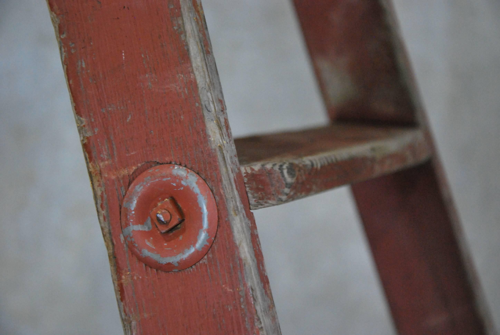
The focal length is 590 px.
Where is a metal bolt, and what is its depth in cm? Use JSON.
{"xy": [167, 215], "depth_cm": 21.8}
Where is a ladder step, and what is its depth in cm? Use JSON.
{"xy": [324, 160], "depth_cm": 26.9}
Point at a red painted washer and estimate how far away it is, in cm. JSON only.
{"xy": [178, 238], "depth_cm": 21.8}
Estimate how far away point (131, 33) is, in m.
0.23
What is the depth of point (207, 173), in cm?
21.9
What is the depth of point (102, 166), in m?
0.22
